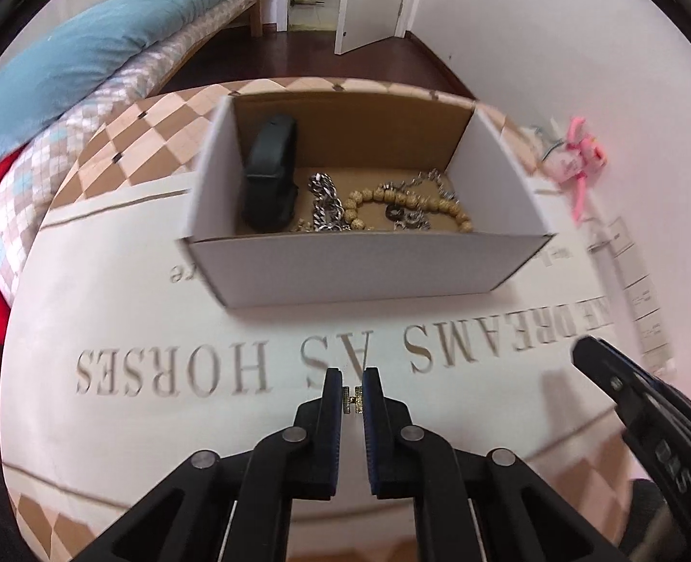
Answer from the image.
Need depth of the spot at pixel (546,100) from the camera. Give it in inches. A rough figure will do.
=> 27in
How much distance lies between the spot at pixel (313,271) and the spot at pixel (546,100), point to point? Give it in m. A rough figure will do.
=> 1.06m
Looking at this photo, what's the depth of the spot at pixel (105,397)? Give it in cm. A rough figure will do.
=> 13cm
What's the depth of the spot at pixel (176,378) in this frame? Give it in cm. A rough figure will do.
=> 14cm
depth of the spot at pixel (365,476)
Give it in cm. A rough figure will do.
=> 13cm
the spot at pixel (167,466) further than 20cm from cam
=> No
